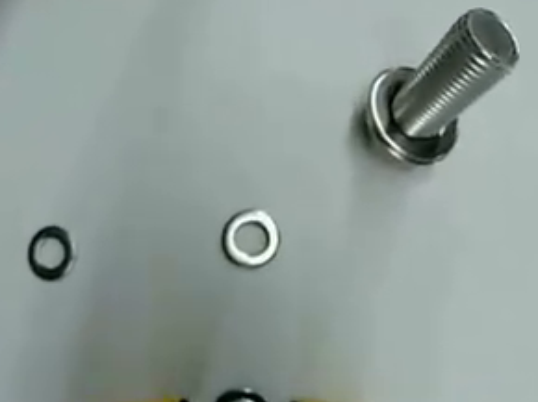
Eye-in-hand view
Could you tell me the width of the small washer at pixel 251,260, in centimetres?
1.8 centimetres
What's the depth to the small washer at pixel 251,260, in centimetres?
12.8 centimetres
